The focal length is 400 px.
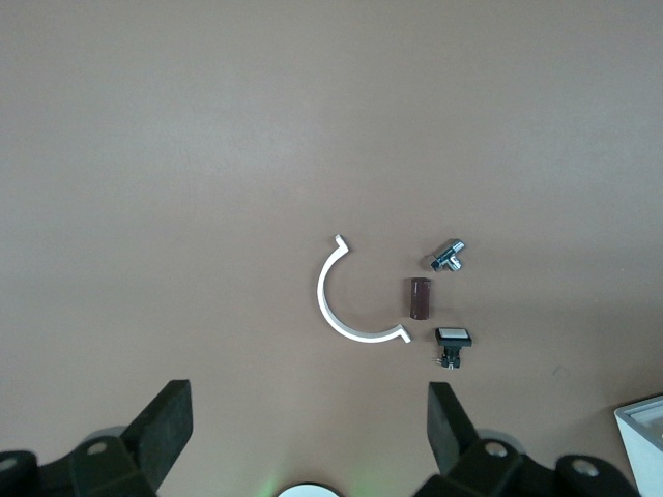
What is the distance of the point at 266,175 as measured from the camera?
2.039 ft

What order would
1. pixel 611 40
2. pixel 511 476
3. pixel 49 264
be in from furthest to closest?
1. pixel 49 264
2. pixel 611 40
3. pixel 511 476

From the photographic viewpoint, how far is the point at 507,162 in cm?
59.3

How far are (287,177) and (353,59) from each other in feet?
0.65

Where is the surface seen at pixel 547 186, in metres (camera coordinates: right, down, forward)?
(0.317, -0.098, 0.594)

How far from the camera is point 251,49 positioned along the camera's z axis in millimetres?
592

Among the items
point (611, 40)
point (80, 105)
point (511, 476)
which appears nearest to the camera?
point (511, 476)

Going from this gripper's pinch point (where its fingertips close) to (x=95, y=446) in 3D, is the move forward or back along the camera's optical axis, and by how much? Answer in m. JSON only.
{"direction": "back", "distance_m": 0.058}

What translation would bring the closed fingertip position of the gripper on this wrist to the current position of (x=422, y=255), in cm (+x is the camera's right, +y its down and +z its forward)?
(14.6, -5.9, 46.0)

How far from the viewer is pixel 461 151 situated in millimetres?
595

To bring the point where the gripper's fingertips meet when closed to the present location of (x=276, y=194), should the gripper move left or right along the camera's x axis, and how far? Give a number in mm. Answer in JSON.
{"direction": "left", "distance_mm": 81}

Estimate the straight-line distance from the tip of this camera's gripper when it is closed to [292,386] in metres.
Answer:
0.54

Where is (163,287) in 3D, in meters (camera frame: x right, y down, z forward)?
(-0.285, 0.057, 0.664)

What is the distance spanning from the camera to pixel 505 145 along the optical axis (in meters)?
0.59

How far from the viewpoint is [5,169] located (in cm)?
64.9

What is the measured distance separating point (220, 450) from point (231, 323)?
9.44 inches

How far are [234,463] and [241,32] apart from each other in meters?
0.71

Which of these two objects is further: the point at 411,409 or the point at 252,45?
the point at 411,409

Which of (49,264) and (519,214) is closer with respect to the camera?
(519,214)

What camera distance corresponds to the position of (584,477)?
0.09 metres

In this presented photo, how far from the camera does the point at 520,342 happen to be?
2.087 ft

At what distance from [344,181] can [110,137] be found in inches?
14.82

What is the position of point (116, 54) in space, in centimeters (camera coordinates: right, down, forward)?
(-33.3, -30.3, 60.7)

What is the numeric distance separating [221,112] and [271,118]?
0.08 metres

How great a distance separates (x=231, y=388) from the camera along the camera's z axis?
0.69 metres

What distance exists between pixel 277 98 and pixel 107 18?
0.931 ft
